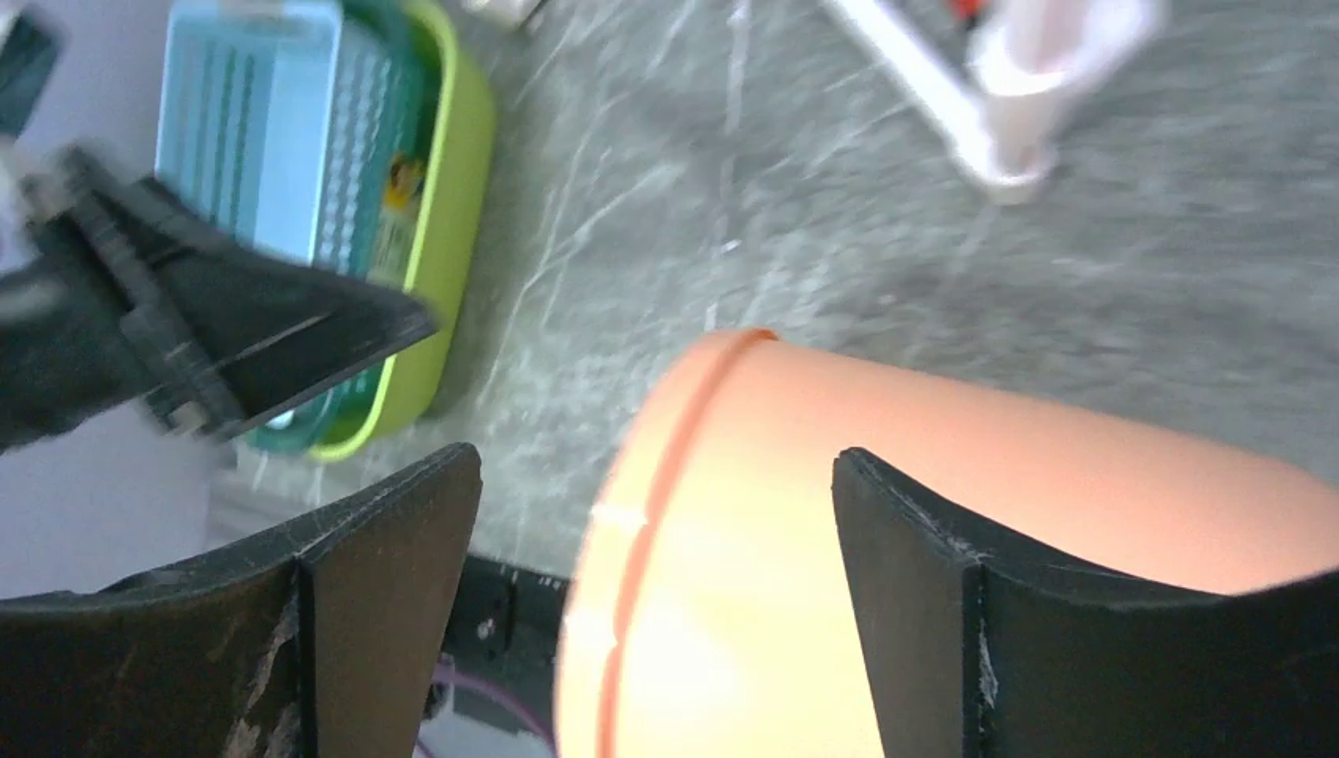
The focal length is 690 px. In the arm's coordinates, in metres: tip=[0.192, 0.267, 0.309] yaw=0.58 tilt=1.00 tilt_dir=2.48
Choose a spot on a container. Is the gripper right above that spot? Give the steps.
Container: pixel (461, 125)
Where the gripper would land: (901, 428)
Gap right in the image ~ -0.295 m
Gap up in the image ~ 0.220 m
Image right, in the arm's axes = (cos(yaw), sin(yaw)) = (cos(0.58), sin(0.58)) = (0.836, 0.548)
Image up, in the arm's axes = (-sin(yaw), cos(yaw)) = (-0.548, 0.836)
Move = gap right * image right + gap up * image up = -0.295 * (0.836, 0.548) + 0.220 * (-0.548, 0.836) = (-0.367, 0.022) m
Target = tip + move = (0.192, 0.267) + (-0.367, 0.022) = (-0.175, 0.289) m
Distance to move = sqrt((-0.367)**2 + 0.022**2) = 0.368 m
Lined up (within 0.02 m)? 0.368 >= 0.02, so no
